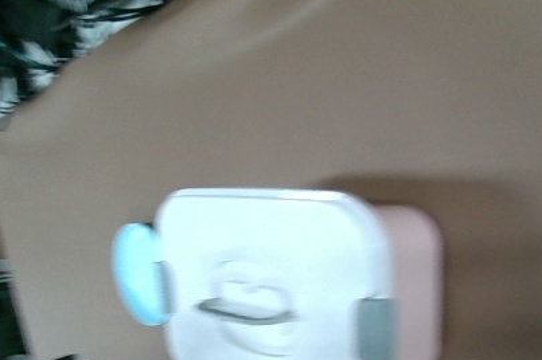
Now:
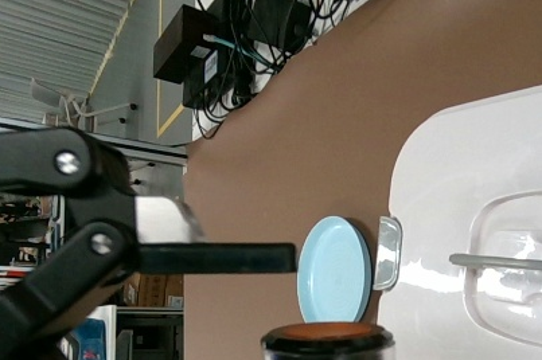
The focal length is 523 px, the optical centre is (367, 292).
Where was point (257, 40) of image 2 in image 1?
[27, 41]
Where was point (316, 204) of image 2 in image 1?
[117, 208]
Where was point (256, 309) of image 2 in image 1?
[87, 297]
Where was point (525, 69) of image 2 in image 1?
[255, 119]
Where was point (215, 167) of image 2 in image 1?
[13, 159]
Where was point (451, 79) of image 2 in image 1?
[206, 117]
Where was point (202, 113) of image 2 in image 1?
out of view
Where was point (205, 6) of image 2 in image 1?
out of view
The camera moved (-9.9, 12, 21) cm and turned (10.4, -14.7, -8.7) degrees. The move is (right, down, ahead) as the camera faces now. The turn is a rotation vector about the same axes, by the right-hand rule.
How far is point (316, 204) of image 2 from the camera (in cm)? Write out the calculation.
Same point in image 1: (117, 208)
Lens distortion: small
With the camera's turn undone = (117, 208) rotated by (-10.4, 14.7, 8.7) degrees = (276, 283)
Parallax in y = 283 - 204 = 79 px
Pixels from centre = 283 - 292 = -9 px
Depth = (focal length * move down - pixels from centre * move ahead) / parallax = (523 * 12 - (-9) * 21) / 79 = (6276 - (-189)) / 79 = 6465 / 79 = 81.8 cm
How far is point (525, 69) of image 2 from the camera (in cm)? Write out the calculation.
Same point in image 1: (255, 119)
Lens distortion: small
With the camera's turn undone = (255, 119) rotated by (-10.4, 14.7, 8.7) degrees = (411, 217)
Parallax in y = 217 - 69 = 148 px
Pixels from centre = 217 - 292 = -75 px
Depth = (focal length * move down - pixels from centre * move ahead) / parallax = (523 * 12 - (-75) * 21) / 148 = (6276 - (-1575)) / 148 = 7851 / 148 = 53.0 cm
